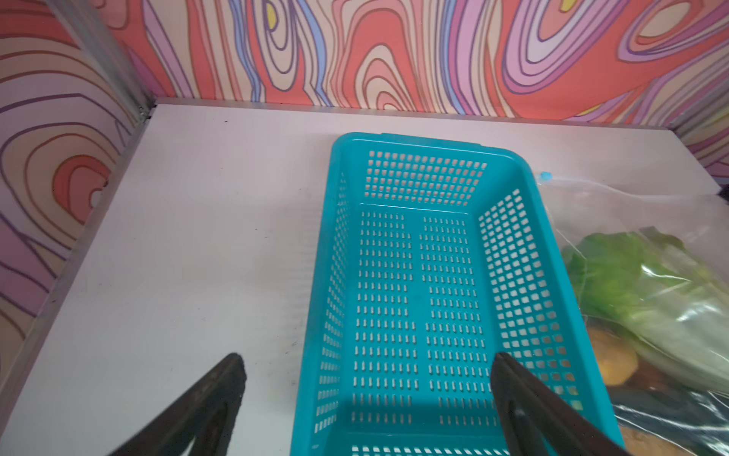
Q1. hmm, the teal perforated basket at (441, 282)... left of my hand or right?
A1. right

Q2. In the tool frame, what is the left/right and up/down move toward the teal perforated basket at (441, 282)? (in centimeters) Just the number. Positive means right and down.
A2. [11.1, 14.5]

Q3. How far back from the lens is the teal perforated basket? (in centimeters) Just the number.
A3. 36.3

